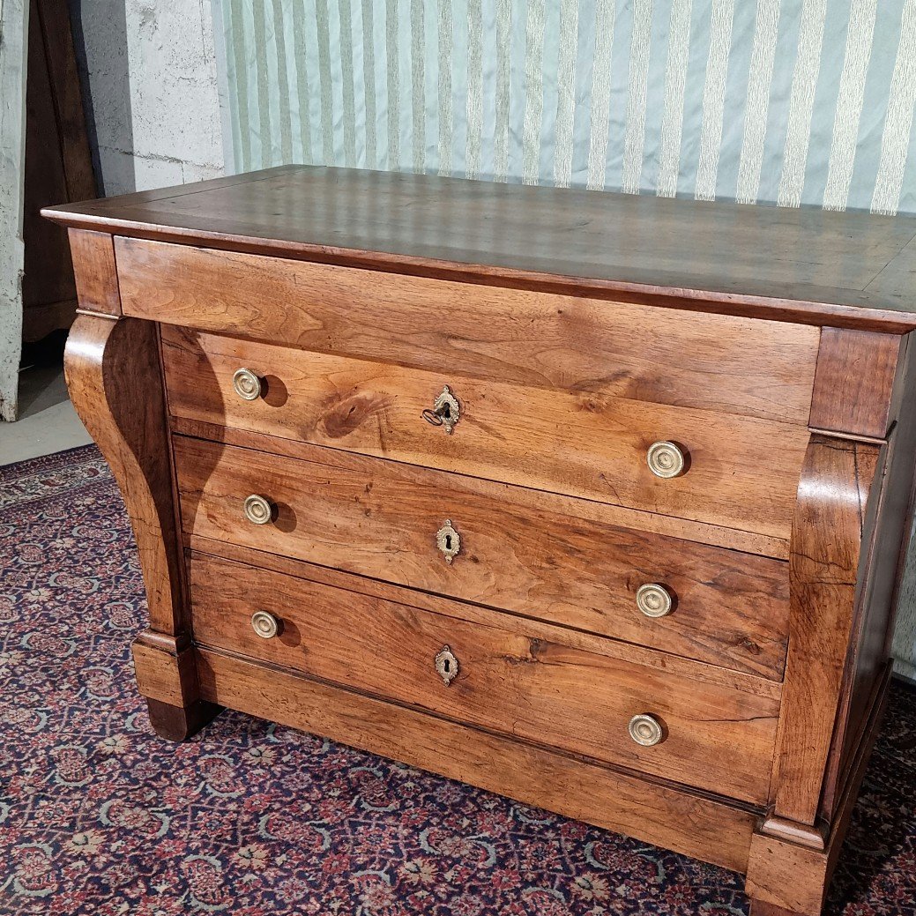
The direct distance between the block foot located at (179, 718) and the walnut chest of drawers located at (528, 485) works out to 0.80 m.
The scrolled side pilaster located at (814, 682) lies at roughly 2.08 m from the camera.
